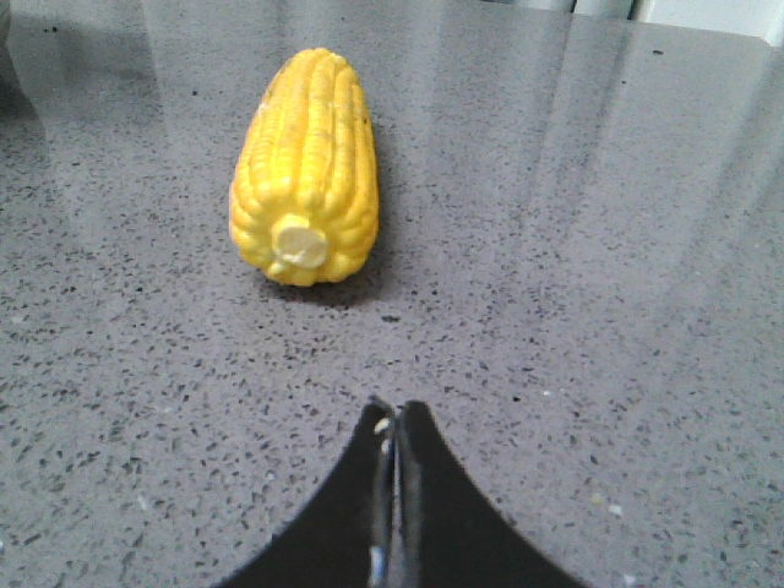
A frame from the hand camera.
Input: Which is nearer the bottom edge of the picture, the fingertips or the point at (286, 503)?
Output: The point at (286, 503) is closer to the bottom edge than the fingertips.
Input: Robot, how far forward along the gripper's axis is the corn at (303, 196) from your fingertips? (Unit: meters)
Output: 0.080 m ahead.
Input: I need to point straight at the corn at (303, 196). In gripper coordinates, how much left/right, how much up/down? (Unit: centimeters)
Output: The alignment correction needed for the corn at (303, 196) in gripper coordinates is 2.8 cm left and 3.1 cm up.
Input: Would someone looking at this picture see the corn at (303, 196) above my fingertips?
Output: Yes.
